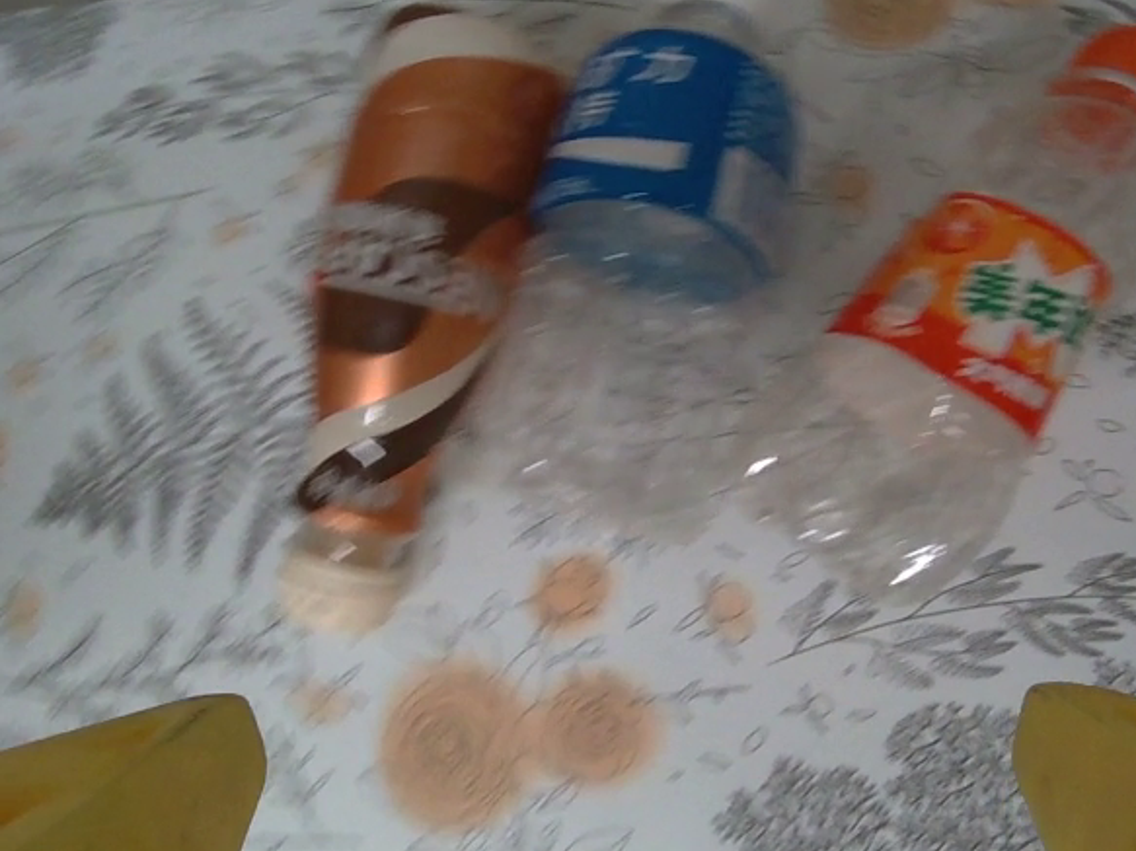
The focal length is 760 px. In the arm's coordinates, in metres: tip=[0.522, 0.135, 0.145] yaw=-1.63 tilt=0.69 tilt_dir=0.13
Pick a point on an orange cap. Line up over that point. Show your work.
Orange cap: at (1133, 65)
Spot straight below the gripper: (702, 667)
Error right in the image ≈ 0.116 m
Error up in the image ≈ 0.145 m
Image right, in the arm's axes = (cos(yaw), sin(yaw)) = (cos(-1.63), sin(-1.63)) = (-0.059, -0.998)
Image up, in the arm's axes = (-sin(yaw), cos(yaw)) = (0.998, -0.059)
Move = error right * image right + error up * image up = 0.116 * (-0.059, -0.998) + 0.145 * (0.998, -0.059) = (0.138, -0.124) m
Target = tip + move = (0.522, 0.135) + (0.138, -0.124) = (0.660, 0.011) m
Distance to move = sqrt(0.138^2 + (-0.124)^2) = 0.186 m
Lined up before moving (within 0.02 m)? 0.186 >= 0.02, so no
